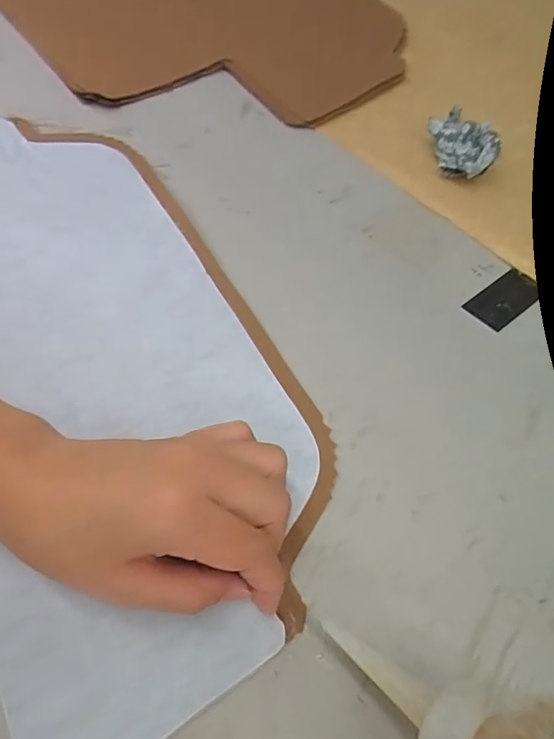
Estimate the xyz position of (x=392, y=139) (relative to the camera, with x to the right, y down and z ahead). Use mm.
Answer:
(95, -190, 400)

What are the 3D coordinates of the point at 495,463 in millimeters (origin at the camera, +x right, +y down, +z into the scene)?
(124, 53, 274)

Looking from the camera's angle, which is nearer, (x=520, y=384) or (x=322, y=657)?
(x=322, y=657)

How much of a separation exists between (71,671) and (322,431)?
16.3cm

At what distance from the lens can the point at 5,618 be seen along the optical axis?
0.219m

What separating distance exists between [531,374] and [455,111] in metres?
0.222

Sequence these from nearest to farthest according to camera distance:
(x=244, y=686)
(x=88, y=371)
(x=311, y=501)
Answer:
1. (x=244, y=686)
2. (x=311, y=501)
3. (x=88, y=371)

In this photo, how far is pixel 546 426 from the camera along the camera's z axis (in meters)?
0.289

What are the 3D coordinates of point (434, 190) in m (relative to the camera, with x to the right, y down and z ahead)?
(0.123, -0.140, 0.379)

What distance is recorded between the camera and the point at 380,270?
1.117ft

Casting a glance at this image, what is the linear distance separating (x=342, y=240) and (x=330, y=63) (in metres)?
0.324

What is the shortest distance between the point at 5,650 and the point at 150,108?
394 mm

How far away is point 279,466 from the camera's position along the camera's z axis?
0.230m

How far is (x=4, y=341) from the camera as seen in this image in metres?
0.290

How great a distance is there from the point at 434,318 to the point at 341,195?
124 mm

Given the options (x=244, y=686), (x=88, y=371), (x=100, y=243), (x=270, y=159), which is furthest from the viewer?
(x=270, y=159)

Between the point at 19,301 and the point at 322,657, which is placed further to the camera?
the point at 19,301

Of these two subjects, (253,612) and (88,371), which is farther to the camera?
(88,371)

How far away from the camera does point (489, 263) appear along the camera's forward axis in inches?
13.67

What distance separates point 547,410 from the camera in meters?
0.294

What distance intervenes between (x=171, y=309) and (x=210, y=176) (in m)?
0.123

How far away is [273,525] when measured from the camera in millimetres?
216

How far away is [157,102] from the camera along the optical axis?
1.349ft
